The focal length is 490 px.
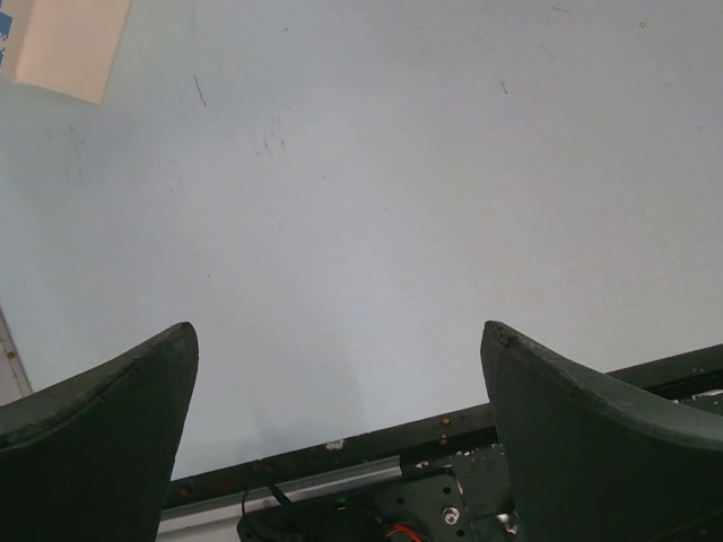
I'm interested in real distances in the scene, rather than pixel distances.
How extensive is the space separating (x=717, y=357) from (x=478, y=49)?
0.303 metres

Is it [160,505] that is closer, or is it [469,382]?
[160,505]

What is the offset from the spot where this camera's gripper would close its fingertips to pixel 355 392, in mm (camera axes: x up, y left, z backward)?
(-85, -1, -264)

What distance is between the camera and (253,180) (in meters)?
0.396

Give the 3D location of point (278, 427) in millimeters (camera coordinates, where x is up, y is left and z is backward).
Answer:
(-137, 73, -422)

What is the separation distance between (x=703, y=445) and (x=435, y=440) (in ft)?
1.231

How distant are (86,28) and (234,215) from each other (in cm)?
18.1

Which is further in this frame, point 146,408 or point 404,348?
point 404,348

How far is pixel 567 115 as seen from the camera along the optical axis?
1.217 ft

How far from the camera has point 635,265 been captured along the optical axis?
381 mm

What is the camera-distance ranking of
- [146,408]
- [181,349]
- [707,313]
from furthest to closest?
[707,313], [181,349], [146,408]

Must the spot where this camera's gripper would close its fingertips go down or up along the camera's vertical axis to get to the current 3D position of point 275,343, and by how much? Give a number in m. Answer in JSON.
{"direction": "down", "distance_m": 0.044}

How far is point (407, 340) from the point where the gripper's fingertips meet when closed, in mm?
261

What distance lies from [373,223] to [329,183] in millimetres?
48

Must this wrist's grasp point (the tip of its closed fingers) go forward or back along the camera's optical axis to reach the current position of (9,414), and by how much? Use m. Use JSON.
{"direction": "back", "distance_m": 0.072}

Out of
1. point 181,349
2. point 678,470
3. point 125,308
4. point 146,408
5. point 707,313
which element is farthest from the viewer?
point 125,308

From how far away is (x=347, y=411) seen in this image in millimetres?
415

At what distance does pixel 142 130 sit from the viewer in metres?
0.398

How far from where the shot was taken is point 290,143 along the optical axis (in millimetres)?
390

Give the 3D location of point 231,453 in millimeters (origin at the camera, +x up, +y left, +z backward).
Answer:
(-164, 117, -429)

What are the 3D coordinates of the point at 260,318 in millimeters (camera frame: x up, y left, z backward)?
(-41, 87, -411)

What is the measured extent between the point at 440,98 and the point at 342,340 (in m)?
0.208

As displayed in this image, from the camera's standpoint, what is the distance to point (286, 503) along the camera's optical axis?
0.417 m

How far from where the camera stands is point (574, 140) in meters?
0.373

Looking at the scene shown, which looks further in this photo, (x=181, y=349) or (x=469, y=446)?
(x=469, y=446)

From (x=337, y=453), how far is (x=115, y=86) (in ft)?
1.193

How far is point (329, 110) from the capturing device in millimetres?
384
